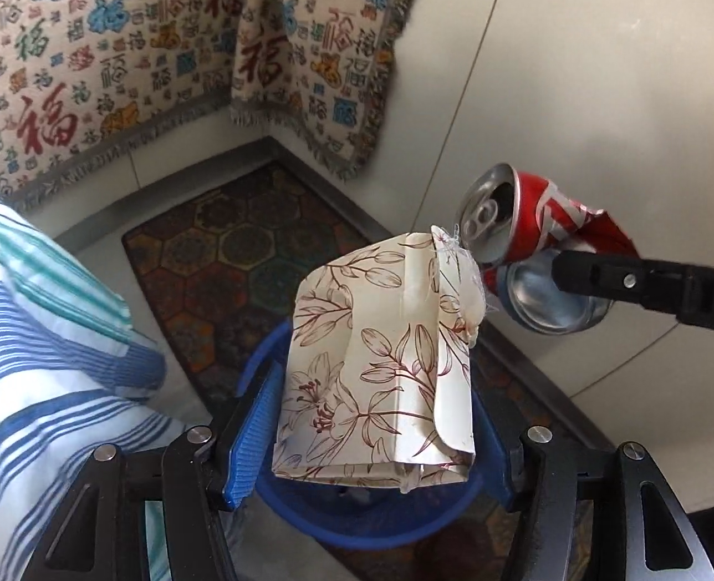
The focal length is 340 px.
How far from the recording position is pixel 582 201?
350 millimetres

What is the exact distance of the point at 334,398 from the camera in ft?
0.312

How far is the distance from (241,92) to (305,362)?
54.8 cm

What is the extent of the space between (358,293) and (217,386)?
0.498 metres

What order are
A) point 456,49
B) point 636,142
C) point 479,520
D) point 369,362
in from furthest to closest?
point 479,520 > point 456,49 > point 636,142 > point 369,362

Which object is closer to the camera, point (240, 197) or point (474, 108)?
point (474, 108)

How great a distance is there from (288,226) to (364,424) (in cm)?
69.7

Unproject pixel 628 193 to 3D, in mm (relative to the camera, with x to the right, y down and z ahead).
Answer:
(318, -110, 296)

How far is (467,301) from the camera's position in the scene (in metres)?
0.104

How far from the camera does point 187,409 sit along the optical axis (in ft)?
1.600

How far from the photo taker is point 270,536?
15.67 inches

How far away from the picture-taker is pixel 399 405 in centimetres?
8.2

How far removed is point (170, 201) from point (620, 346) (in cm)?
88.6

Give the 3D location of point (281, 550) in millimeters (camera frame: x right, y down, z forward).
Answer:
(-113, 382, 388)

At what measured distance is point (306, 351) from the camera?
0.112 meters

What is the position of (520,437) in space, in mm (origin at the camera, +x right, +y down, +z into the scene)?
(40, 37, 72)

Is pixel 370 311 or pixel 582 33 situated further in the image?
pixel 582 33

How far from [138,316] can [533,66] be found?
0.735 metres

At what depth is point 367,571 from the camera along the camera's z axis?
1.245 feet

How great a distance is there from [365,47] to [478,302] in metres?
0.433

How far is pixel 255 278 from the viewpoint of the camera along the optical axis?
2.129 ft

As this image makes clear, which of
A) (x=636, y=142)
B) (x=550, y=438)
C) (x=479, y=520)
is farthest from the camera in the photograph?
(x=479, y=520)
